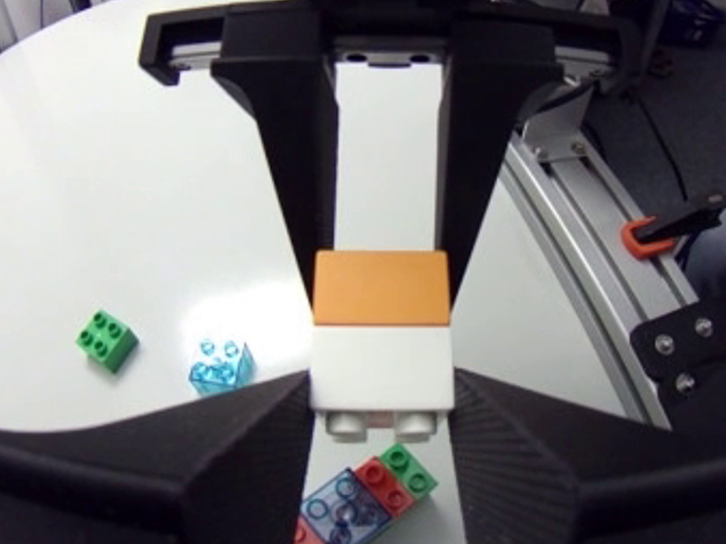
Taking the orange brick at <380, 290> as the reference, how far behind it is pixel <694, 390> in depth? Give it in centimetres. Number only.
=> 11.9
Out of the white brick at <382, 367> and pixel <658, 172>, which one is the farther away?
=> pixel <658, 172>
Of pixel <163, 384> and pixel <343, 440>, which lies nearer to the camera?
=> pixel <343, 440>
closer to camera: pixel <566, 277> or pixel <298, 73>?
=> pixel <298, 73>
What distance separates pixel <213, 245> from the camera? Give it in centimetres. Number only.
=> 36.4
